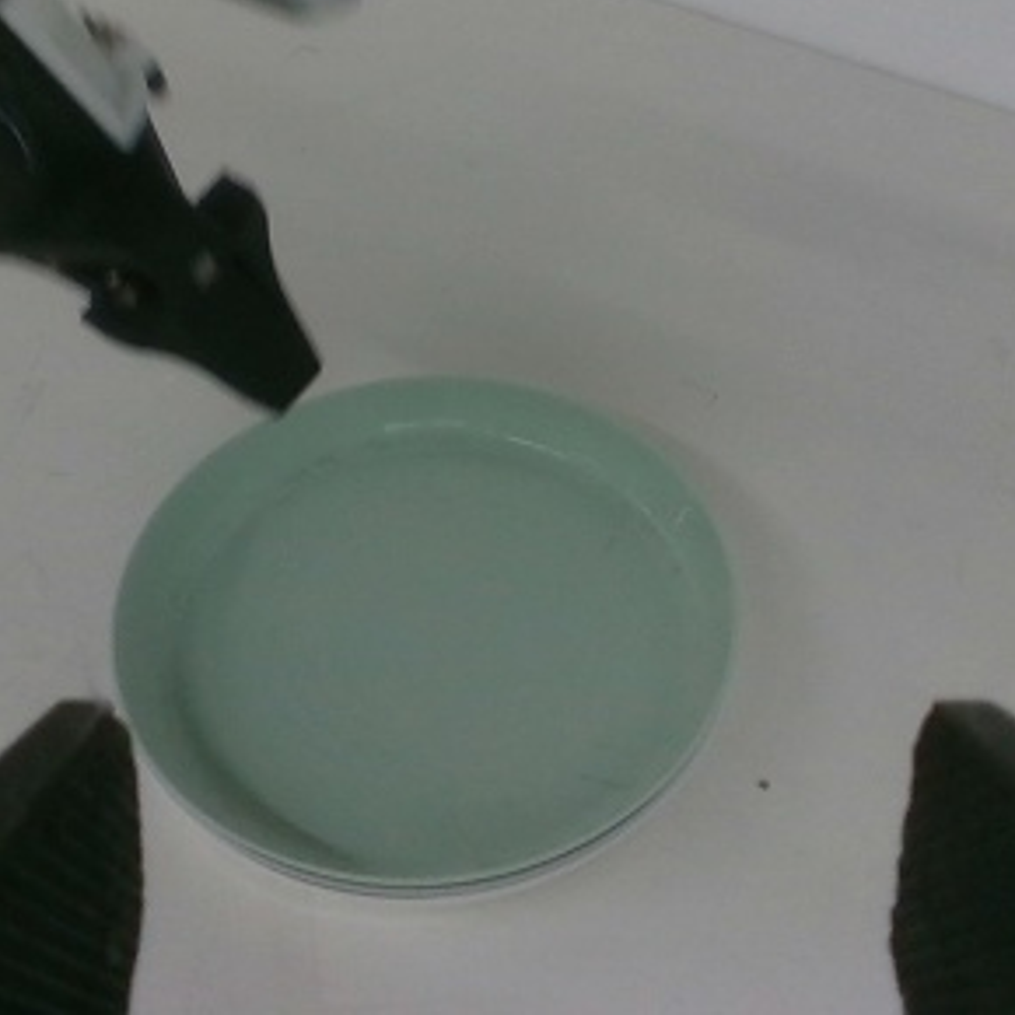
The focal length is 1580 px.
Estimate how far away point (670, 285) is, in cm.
59.9
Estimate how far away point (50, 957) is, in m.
0.096
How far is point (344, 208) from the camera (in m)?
0.638
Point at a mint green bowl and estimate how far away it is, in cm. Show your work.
Location: (428, 628)
Opposite edges: (117, 637), (729, 637)
Size in pixels = 729 - 117 = 612 px
Real size ≈ 18.6 cm
Depth = focal length * real size / size in pixels = 1580 * 18.6 / 612 = 48.0 cm
